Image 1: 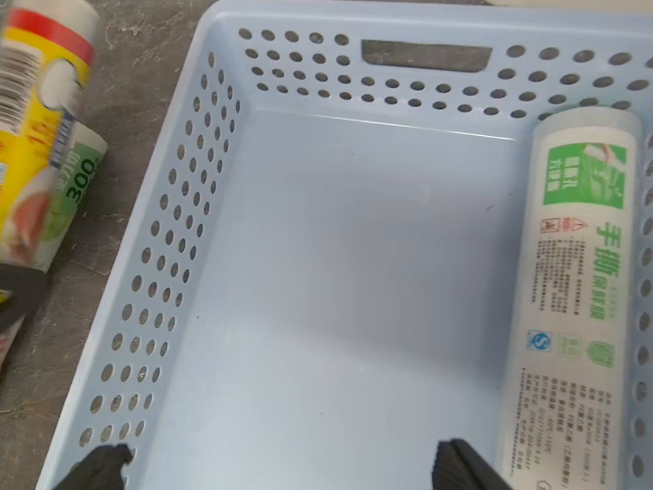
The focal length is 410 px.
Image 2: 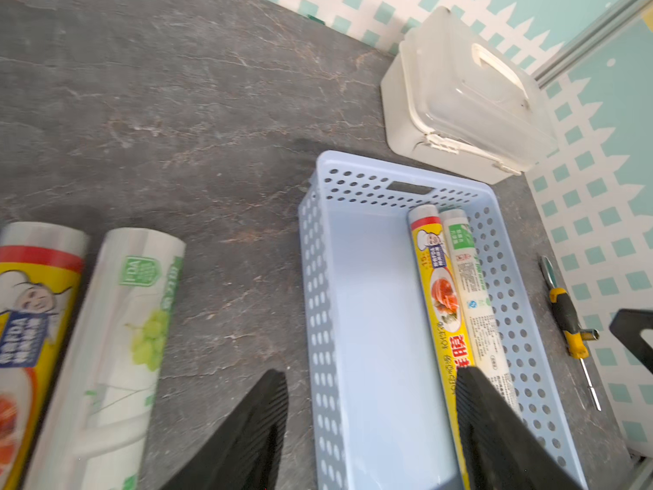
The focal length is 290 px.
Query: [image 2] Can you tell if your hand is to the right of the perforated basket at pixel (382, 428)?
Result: No
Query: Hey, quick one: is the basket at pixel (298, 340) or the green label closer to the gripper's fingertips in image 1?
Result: basket
